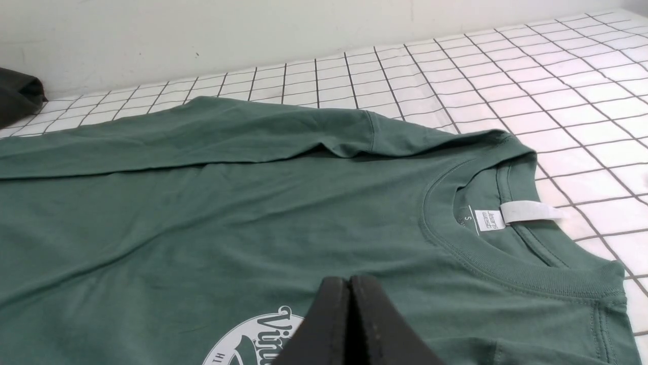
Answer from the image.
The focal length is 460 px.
[request] I want to know how far the spot at (449, 239) is from the spot at (303, 159). Measure in centimeters. Just the number.
[reply] 19.2
[request] I'd like the distance from the camera to the spot at (269, 64). Measure in centimeters. Just the number.
[reply] 75.6
[request] Depth comparison between the spot at (614, 198) and the spot at (207, 113): which is farther?
[reply] spot at (207, 113)
